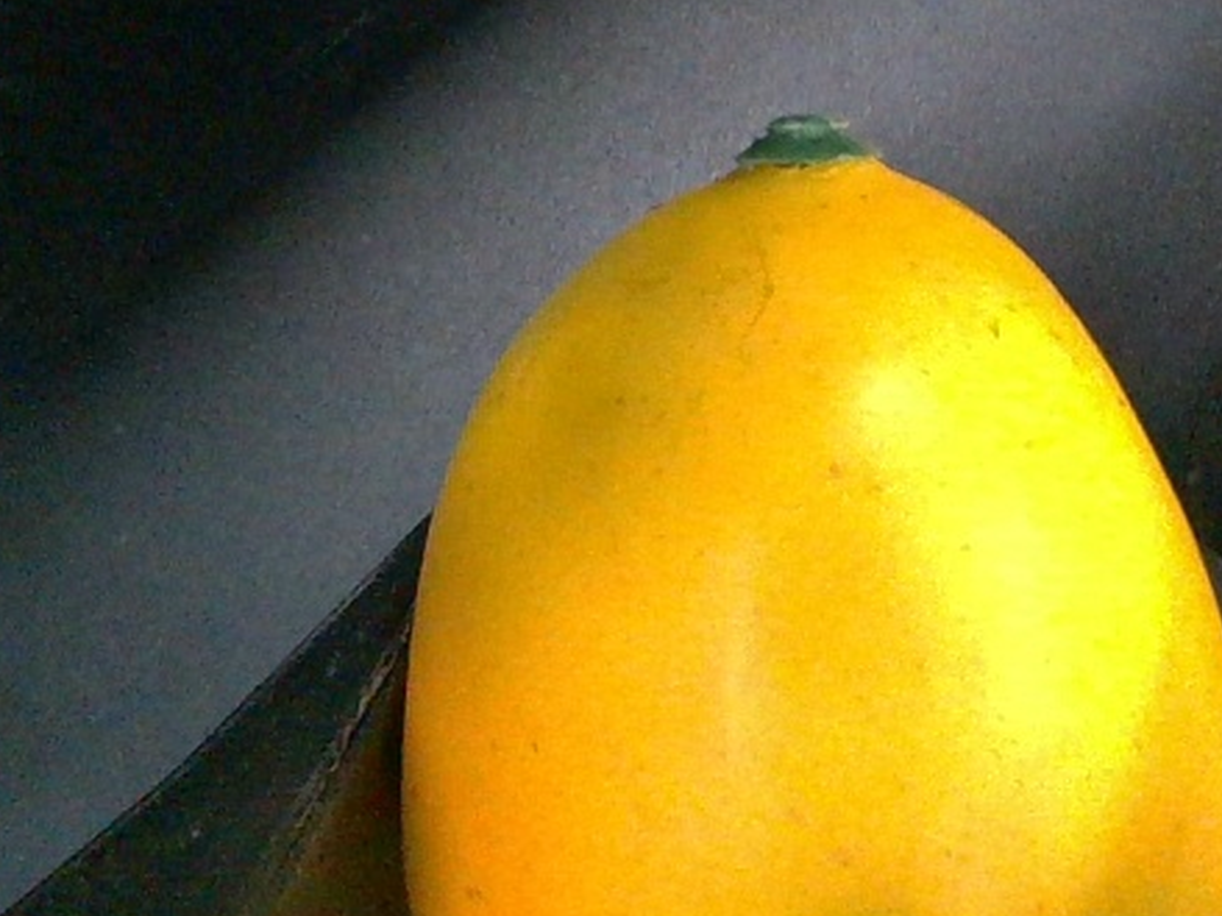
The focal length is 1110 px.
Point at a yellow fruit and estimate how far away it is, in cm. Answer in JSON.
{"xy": [828, 508], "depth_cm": 6.4}
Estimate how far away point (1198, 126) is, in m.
0.123
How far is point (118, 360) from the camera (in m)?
0.121
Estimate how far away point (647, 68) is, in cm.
12.4
